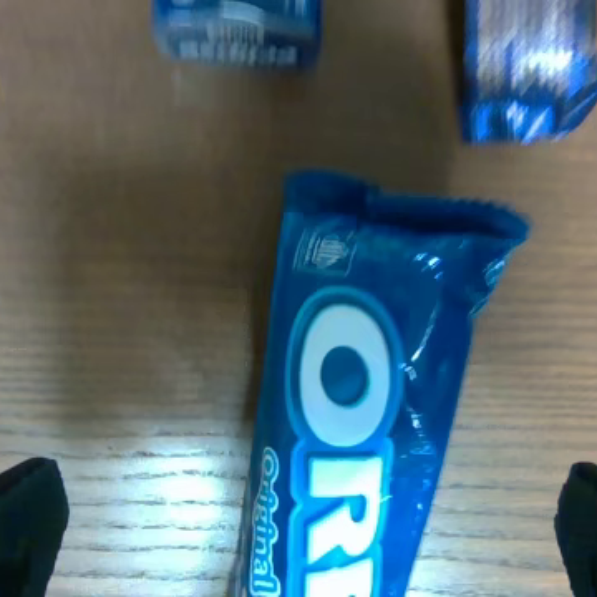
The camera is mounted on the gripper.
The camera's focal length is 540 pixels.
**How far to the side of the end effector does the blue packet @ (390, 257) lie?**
right 0.7 inches

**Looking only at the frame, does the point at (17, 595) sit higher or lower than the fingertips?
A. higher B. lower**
B.

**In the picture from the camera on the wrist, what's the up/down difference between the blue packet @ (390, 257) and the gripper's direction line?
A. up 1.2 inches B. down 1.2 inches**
A.

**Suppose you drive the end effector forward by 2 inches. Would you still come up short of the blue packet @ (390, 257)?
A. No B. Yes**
A.

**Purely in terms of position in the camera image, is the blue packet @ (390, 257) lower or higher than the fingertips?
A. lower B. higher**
B.

